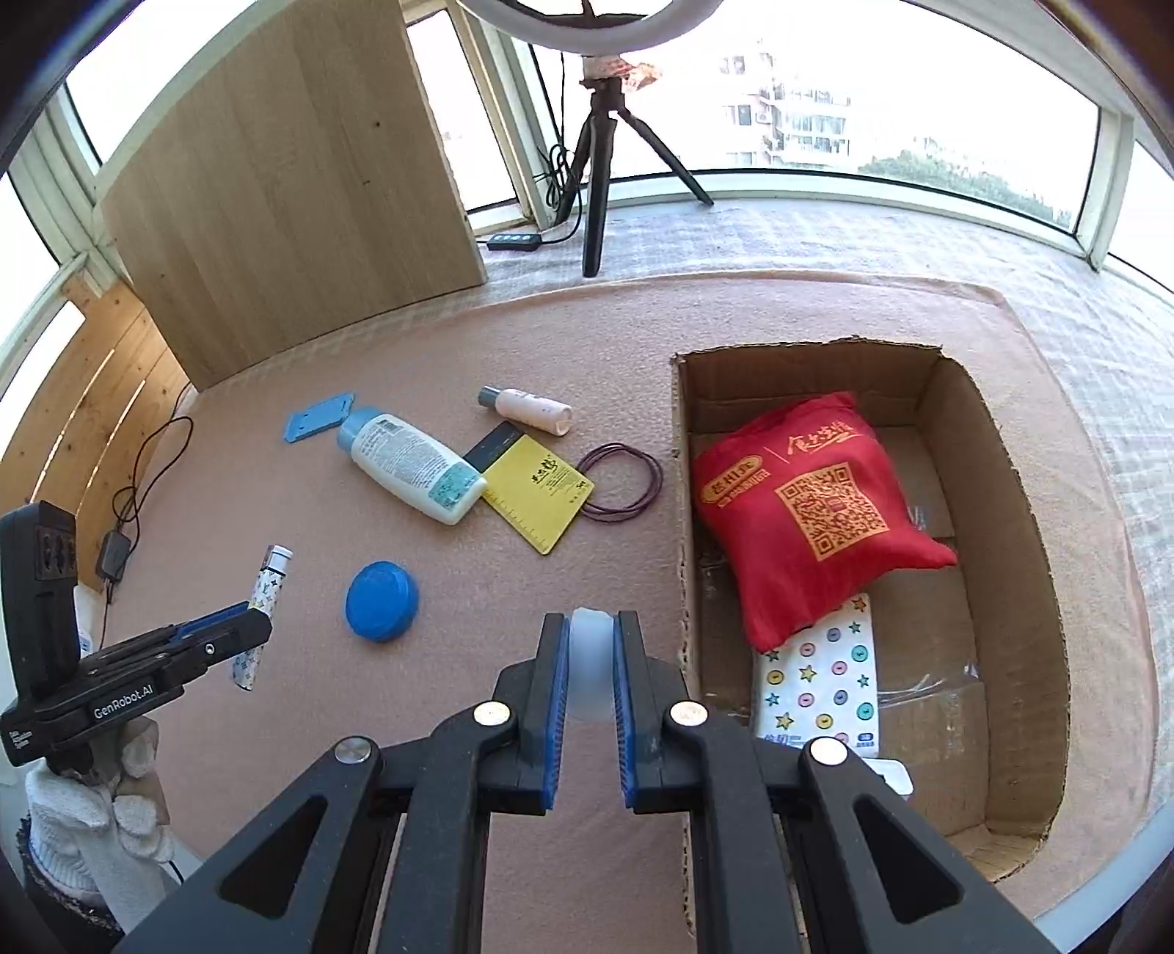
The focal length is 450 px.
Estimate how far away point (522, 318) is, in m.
0.363
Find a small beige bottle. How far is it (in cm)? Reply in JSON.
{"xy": [525, 408], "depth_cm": 28.5}
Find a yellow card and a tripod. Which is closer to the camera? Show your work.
Yellow card: pixel (540, 492), depth: about 26.8 cm
Tripod: pixel (602, 147), depth: about 30.5 cm
Depths: 26.8 < 30.5
Closer to the camera: yellow card
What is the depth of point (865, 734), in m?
0.139
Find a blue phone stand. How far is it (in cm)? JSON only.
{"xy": [320, 419], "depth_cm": 36.1}
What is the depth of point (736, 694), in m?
0.191
